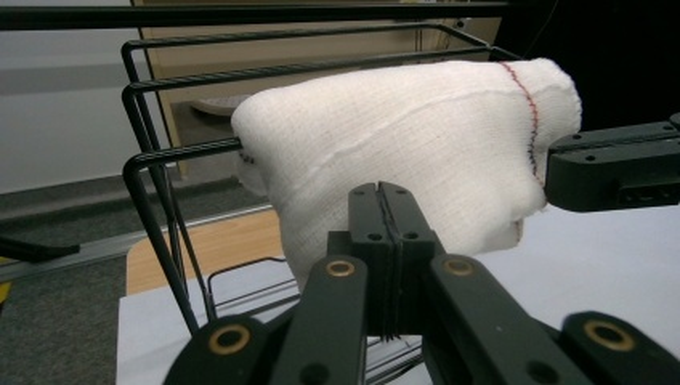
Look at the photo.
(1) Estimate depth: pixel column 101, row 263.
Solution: roughly 43.4 inches
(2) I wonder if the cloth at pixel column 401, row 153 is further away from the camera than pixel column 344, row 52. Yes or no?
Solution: no
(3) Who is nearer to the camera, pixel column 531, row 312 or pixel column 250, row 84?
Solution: pixel column 531, row 312
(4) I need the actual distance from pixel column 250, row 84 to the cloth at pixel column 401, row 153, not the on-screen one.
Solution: roughly 52.8 inches
